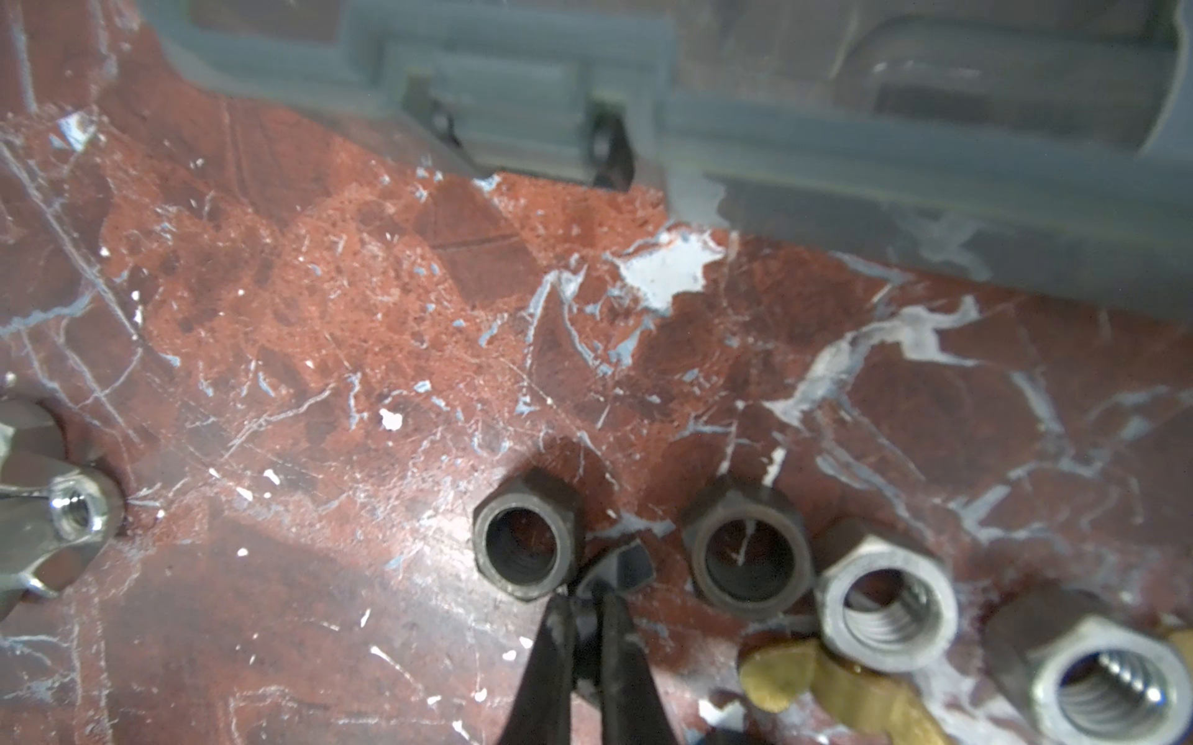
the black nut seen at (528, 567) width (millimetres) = 24
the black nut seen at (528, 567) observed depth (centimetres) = 9.8
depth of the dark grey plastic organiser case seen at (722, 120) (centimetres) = 4.5
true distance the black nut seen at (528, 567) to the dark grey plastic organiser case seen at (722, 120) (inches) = 3.5
